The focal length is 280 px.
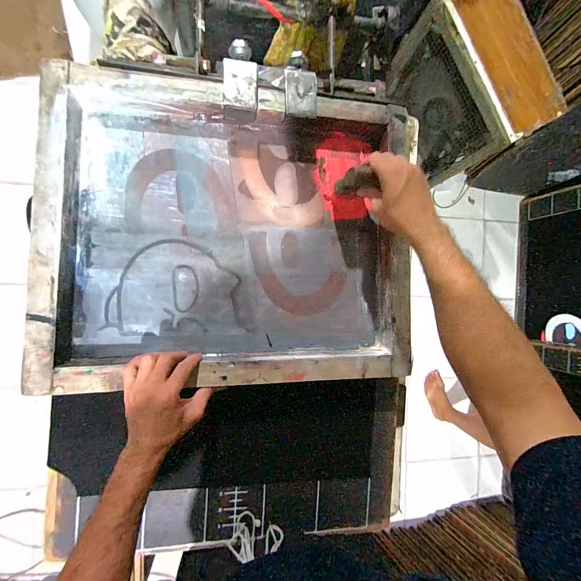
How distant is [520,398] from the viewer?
282mm

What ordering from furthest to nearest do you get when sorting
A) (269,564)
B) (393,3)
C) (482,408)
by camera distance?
(393,3)
(269,564)
(482,408)

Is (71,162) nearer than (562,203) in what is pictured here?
Yes

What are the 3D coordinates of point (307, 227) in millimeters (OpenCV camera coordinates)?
(30, -111, 493)

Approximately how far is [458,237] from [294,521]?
139.1 cm

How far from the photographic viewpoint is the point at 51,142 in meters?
0.40

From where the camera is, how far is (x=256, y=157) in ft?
1.60

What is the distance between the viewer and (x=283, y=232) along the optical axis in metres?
0.48

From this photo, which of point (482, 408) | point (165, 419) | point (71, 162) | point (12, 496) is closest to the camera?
point (482, 408)

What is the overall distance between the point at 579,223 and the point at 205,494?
1707 mm

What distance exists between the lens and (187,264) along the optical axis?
1.507ft

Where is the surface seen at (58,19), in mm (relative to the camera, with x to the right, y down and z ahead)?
(-944, -1104, 1135)

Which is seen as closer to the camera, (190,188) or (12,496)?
(190,188)

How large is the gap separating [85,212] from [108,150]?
10.7cm

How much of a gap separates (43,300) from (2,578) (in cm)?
162.0

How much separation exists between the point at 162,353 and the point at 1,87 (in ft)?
5.11

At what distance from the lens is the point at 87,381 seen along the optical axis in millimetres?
393

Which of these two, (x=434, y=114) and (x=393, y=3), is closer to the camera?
(x=393, y=3)

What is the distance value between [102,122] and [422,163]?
1.33m

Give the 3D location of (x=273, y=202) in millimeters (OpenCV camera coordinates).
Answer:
(-29, -154, 487)

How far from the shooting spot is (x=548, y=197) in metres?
1.33

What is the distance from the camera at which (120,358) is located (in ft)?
1.42

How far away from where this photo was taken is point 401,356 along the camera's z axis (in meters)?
0.47
